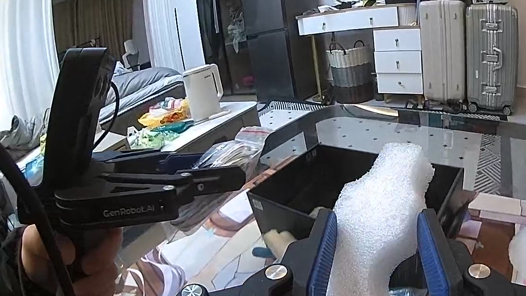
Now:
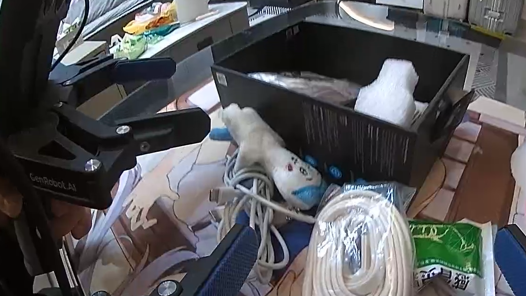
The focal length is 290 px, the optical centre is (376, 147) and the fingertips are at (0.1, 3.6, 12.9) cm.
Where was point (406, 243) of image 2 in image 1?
out of view
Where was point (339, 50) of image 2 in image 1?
[353, 170]
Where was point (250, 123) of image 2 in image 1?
[287, 243]
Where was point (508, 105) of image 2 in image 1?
[504, 196]
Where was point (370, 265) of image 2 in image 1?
out of view
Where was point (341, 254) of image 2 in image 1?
out of view
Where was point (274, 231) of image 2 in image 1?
out of view
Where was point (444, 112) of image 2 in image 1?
[446, 223]
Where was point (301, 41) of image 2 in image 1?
[319, 163]
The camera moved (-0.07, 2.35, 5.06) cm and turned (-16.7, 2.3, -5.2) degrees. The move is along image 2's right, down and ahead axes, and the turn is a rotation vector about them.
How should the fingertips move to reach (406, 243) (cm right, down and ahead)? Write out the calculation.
Same point in image 1: out of view, so can't triangulate
Depth ≈ 14.4 cm
Right of the camera ≈ 1.6 cm
Down from the camera ≈ 5.0 cm
Offset = (right, down, depth) − fingertips = (1.6, 5.0, 14.4) − (0.1, 3.6, 12.9) = (1.5, 1.4, 1.5) cm
Between the fingers? maybe
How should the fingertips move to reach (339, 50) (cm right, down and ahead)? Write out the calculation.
Same point in image 1: (353, 170)
Lens distortion: too large to triangulate
Depth ≈ 27.5 cm
Right of the camera ≈ -3.7 cm
Down from the camera ≈ -9.6 cm
Offset = (right, down, depth) − fingertips = (-3.7, -9.6, 27.5) − (0.1, 3.6, 12.9) = (-3.8, -13.2, 14.6) cm
Between the fingers? no
